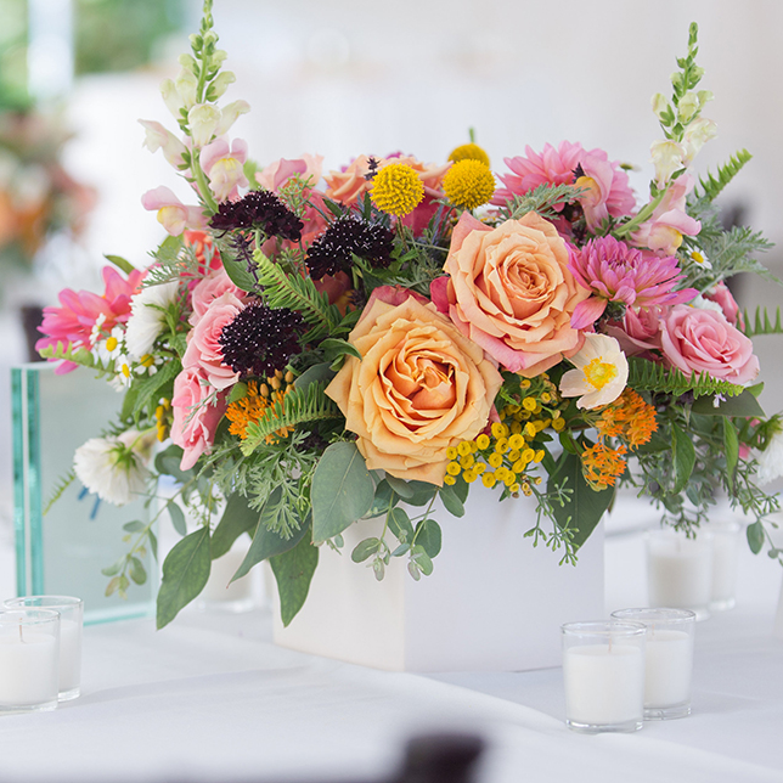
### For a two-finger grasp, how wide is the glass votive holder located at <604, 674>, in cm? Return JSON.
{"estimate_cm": 4.5}

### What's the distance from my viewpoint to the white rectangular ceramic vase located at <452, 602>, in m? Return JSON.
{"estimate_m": 1.170}

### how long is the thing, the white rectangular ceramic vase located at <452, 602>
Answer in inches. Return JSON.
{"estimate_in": 8.1}

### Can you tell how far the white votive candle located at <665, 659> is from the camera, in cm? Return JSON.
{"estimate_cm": 108.3}

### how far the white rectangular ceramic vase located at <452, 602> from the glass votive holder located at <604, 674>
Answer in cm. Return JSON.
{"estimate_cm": 14.3}

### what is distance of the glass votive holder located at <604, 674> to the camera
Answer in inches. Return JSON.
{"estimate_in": 41.5}

